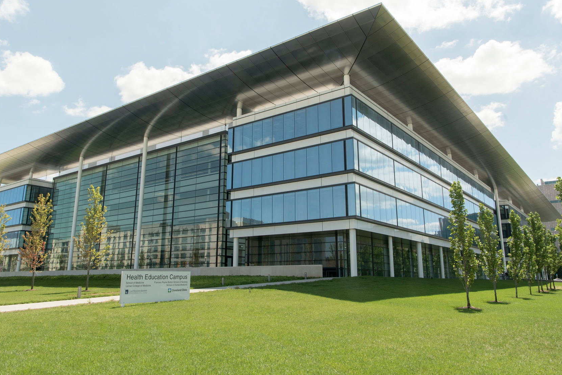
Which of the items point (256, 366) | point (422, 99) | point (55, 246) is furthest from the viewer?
point (55, 246)

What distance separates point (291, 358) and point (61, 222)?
7157 cm

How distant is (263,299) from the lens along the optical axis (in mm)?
19015

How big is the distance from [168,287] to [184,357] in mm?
10763

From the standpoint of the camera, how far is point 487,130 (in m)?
52.5

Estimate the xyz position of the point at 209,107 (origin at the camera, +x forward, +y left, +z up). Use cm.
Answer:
(4531, 837, 934)

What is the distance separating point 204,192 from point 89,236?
19.9 metres

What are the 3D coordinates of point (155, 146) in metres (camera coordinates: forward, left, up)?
(57.19, 18.49, 6.04)

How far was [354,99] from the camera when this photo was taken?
36660 millimetres

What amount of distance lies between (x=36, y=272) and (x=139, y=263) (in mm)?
16000

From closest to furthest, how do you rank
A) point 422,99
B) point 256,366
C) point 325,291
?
1. point 256,366
2. point 325,291
3. point 422,99

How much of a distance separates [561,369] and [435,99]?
126 feet

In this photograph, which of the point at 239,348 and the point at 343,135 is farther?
the point at 343,135

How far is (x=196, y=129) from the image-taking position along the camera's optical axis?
5252 cm

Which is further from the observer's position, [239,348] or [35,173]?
[35,173]

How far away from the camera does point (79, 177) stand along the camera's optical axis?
6320 cm

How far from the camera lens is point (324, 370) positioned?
809cm

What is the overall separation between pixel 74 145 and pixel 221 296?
47.4m

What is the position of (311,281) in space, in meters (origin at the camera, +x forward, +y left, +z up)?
(30.12, -2.31, -7.15)

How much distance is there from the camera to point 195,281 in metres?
32.0

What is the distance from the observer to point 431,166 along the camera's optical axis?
5231 centimetres

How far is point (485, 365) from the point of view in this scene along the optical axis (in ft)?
28.4

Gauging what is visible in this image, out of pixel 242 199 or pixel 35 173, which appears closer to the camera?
pixel 242 199
